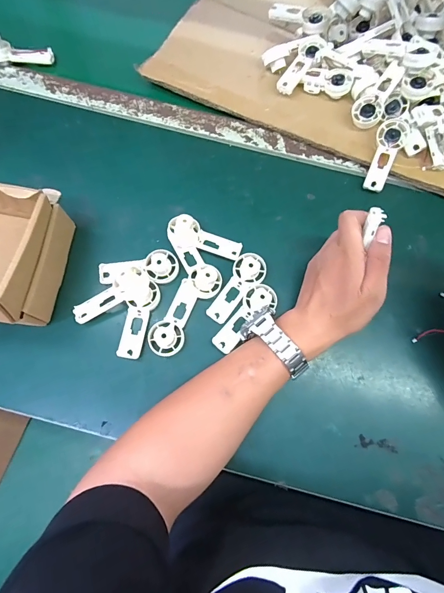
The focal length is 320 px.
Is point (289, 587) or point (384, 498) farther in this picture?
point (384, 498)

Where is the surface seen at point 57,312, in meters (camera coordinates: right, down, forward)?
(-0.193, 0.019, 0.387)

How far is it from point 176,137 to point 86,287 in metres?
0.241

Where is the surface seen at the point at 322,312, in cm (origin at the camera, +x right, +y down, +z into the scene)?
(10.5, 1.7, 33.3)

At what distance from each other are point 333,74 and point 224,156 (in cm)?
19.5

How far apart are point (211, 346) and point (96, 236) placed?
0.671ft

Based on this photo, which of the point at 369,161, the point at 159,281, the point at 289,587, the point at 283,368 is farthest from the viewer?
the point at 369,161

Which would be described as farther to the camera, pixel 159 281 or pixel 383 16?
pixel 383 16

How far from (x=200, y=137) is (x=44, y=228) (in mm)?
242

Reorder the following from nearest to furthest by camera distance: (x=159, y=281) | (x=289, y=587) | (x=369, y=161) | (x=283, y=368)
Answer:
(x=289, y=587) → (x=283, y=368) → (x=159, y=281) → (x=369, y=161)

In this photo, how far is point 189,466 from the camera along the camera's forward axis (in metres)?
0.289

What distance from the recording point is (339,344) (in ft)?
1.253

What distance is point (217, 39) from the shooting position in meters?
0.503

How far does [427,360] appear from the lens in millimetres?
381

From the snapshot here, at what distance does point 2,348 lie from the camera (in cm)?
36.0

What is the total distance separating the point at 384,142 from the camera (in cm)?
42.1

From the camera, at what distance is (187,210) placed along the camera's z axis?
426 mm

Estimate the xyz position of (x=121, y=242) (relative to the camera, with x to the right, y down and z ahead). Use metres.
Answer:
(-0.128, -0.068, 0.416)

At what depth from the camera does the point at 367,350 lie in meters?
0.381

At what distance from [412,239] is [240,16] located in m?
0.451

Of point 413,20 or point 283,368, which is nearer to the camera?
point 283,368

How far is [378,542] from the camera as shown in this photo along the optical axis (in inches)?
15.50

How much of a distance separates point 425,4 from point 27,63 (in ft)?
1.971
